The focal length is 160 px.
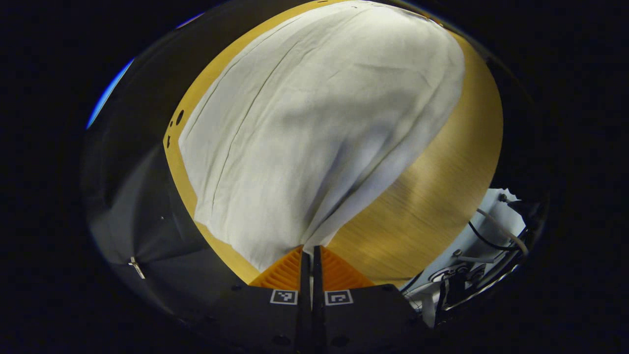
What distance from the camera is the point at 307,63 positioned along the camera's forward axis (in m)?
0.14

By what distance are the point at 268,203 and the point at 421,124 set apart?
0.17 metres

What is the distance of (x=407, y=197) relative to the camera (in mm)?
112

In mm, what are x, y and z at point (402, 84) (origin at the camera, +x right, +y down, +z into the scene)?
(85, -105, 107)

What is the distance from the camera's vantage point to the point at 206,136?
0.687 ft

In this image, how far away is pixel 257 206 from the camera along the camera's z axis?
6.45 inches

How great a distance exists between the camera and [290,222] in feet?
0.49

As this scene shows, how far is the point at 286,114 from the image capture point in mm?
147

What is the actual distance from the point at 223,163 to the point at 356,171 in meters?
0.17

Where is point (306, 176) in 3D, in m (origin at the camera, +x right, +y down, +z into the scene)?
(-0.007, -0.004, 0.141)

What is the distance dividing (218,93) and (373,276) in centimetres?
37.9

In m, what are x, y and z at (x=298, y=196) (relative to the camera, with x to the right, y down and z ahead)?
(-0.016, 0.018, 0.146)

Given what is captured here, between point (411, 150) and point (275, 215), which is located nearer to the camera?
point (411, 150)

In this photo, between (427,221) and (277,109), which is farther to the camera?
(277,109)

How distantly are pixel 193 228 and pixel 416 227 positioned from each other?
2.206 feet

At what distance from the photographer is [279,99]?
15.4cm

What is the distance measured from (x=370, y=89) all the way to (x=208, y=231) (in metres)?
0.32

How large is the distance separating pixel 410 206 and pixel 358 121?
0.302ft

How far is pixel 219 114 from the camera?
0.650 feet

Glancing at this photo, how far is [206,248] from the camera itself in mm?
439

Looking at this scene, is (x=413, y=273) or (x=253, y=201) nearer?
(x=413, y=273)
